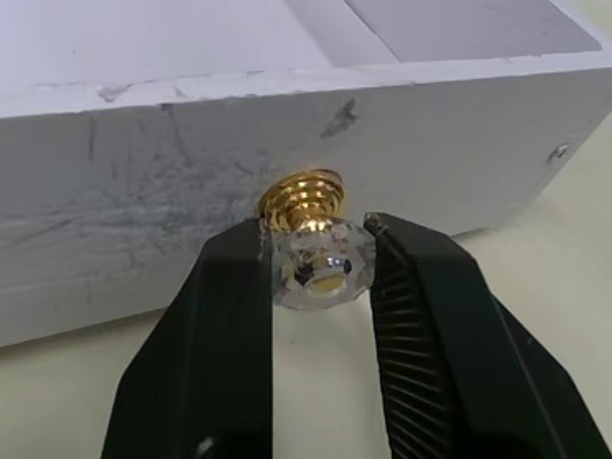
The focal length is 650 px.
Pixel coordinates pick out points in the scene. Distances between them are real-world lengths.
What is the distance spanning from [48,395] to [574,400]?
8.0 cm

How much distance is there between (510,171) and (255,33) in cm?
8.0

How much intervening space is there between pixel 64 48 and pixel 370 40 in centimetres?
8.6

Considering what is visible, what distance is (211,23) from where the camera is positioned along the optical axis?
0.561 ft

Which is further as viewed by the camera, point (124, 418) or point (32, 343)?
point (32, 343)

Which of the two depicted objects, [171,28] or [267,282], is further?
[171,28]

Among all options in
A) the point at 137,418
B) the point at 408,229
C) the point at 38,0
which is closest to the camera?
the point at 137,418

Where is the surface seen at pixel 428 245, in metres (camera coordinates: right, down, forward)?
(0.016, 0.002, 0.087)

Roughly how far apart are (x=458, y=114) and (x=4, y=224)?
0.226ft

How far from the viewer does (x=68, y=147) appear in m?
0.072

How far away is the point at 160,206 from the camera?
0.088 meters

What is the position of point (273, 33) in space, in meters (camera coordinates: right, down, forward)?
(-0.009, -0.054, 0.175)

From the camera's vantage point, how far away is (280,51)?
0.557 feet

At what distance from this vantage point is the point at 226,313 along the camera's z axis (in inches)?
2.92

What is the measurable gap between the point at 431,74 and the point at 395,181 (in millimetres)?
21

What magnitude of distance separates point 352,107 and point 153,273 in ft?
0.130

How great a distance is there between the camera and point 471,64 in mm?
102

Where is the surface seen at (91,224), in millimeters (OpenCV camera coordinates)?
(-28, -1, 84)

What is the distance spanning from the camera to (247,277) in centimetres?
8.0

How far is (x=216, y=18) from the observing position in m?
0.174

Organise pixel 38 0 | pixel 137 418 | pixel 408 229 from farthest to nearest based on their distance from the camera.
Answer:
pixel 38 0, pixel 408 229, pixel 137 418

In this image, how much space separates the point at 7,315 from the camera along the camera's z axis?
9.2 cm
